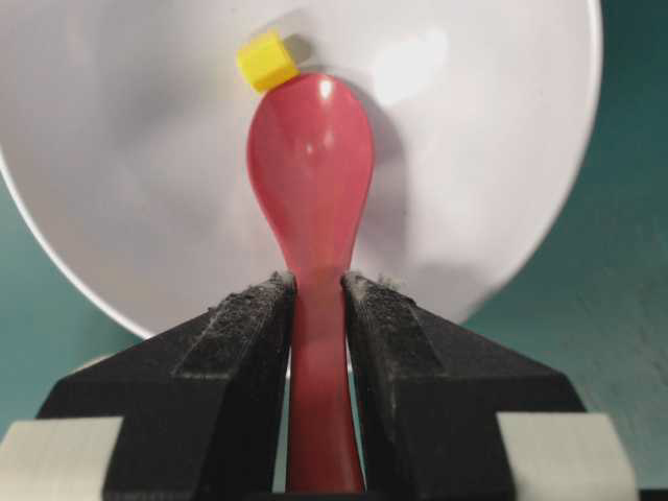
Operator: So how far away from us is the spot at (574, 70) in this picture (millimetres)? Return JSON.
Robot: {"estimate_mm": 167}
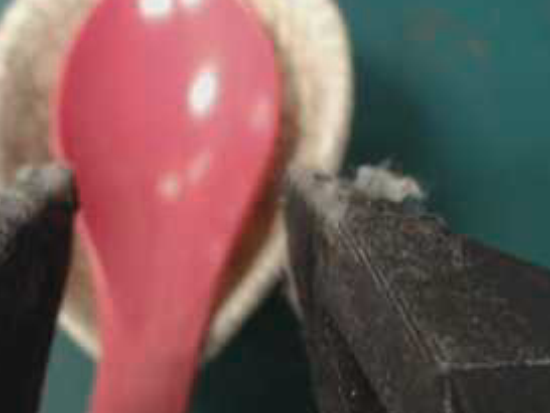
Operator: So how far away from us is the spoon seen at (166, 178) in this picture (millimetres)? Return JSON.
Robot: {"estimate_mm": 216}
